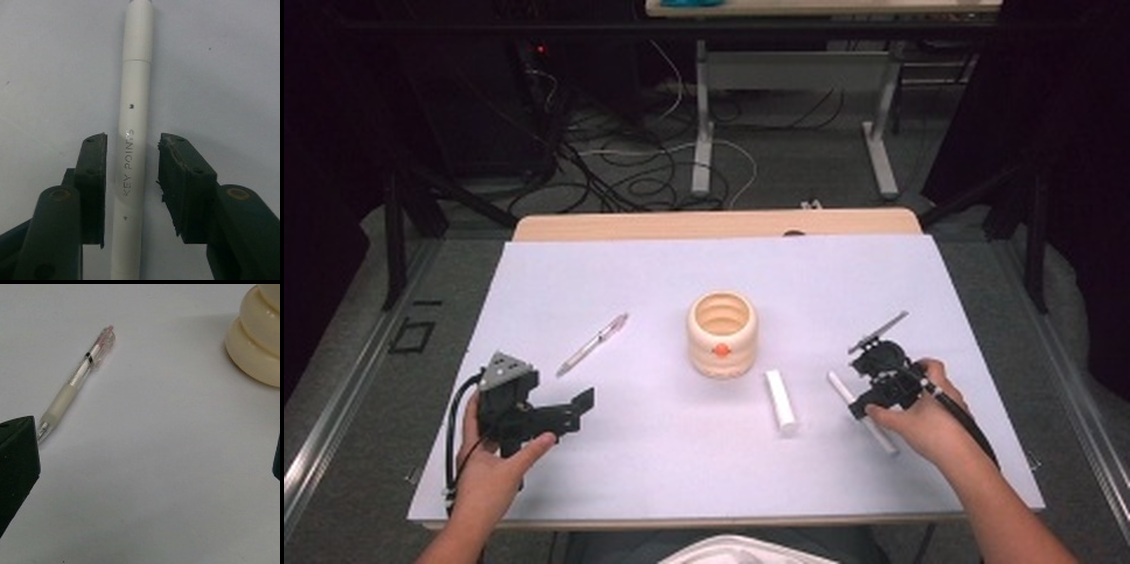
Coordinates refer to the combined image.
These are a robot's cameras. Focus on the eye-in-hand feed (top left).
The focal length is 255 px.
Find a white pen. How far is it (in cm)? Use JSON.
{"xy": [135, 75], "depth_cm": 11.2}
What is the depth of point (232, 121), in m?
0.117
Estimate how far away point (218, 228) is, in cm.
6.6
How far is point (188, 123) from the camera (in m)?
0.118
